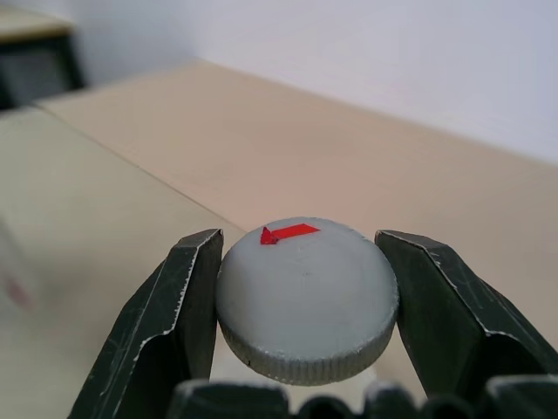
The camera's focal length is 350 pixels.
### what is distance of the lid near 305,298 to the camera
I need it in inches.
3.2 inches

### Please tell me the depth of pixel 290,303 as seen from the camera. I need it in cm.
8.0 centimeters

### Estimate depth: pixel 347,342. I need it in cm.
7.2 centimeters

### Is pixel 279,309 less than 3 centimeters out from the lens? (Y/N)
N

